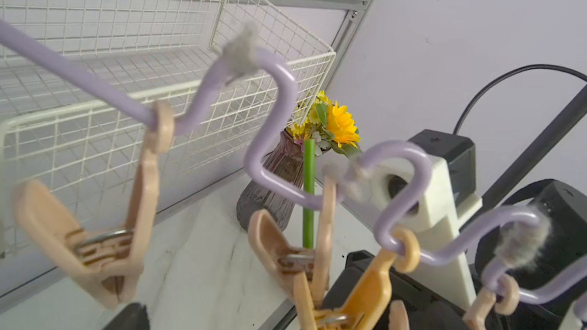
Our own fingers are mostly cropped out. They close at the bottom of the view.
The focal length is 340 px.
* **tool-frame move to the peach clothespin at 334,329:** Right by 16mm / down by 34mm / forward by 22mm.
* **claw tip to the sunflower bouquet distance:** 415mm.
